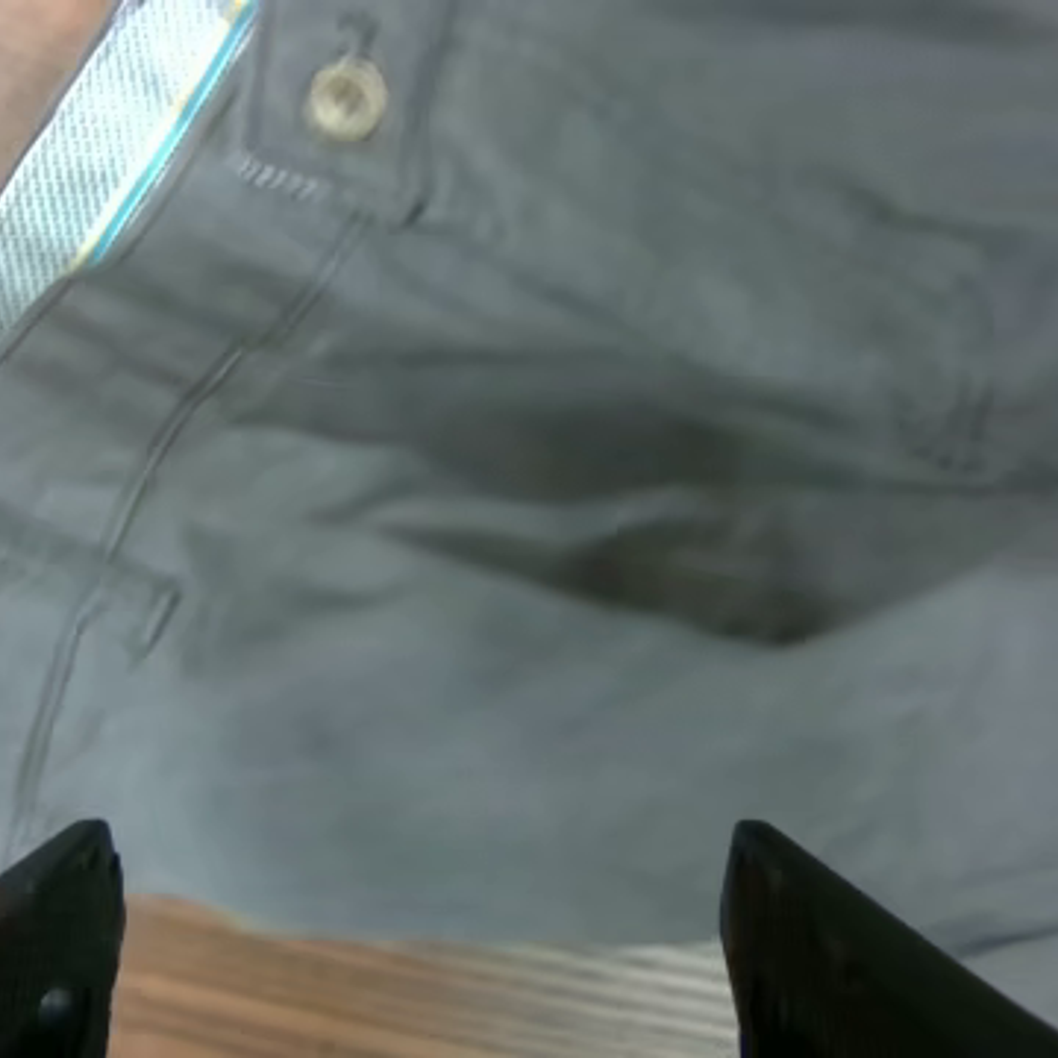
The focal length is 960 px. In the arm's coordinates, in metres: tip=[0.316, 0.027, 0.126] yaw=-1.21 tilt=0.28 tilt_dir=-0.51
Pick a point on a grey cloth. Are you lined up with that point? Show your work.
Grey cloth: pixel (674, 451)
Spot straight below the gripper: (299, 511)
Gap right in the image ≈ 0.097 m
Gap up in the image ≈ 0.013 m
Image right, in the arm's axes = (cos(yaw), sin(yaw)) = (cos(-1.21), sin(-1.21)) = (0.353, -0.936)
Image up, in the arm's axes = (-sin(yaw), cos(yaw)) = (0.936, 0.353)
Move = gap right × image right + gap up × image up = 0.097 × (0.353, -0.936) + 0.013 × (0.936, 0.353) = (0.046, -0.086) m
Goal = tip + move = (0.316, 0.027) + (0.046, -0.086) = (0.362, -0.059) m
Length of the move = √(0.046² + (-0.086)²) = 0.098 m
Lined up (within 0.02 m)? 0.098 ≥ 0.02, so no
